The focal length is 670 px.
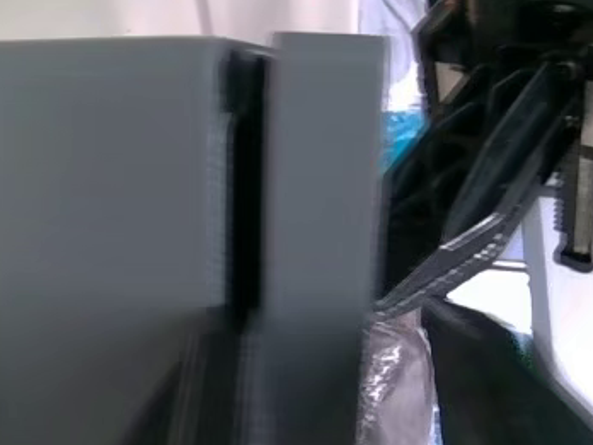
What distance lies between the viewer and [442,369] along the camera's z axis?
82 millimetres

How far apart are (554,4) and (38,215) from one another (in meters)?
0.111

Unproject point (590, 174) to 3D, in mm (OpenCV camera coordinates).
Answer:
(67, -11, 161)

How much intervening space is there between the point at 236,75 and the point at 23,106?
0.030 meters

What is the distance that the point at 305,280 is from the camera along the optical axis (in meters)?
0.091

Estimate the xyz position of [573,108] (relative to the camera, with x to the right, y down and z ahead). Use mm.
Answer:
(59, -24, 150)

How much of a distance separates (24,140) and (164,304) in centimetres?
3.0

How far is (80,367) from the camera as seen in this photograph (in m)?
0.098

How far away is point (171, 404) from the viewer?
2.84 inches

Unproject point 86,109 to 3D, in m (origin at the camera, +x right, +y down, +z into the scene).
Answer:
(-0.029, -0.015, 0.091)

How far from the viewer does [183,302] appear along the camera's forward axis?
0.094 m

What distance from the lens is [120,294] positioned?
3.74 inches

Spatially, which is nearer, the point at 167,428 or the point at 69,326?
the point at 167,428

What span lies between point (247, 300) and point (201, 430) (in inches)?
1.31

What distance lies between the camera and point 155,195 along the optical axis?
3.61 inches

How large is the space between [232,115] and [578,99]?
0.089 m

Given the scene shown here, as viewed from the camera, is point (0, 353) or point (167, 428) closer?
point (167, 428)

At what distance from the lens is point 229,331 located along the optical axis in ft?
0.278

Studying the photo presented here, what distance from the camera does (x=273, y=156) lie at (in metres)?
0.088

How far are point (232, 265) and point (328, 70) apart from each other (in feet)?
0.102
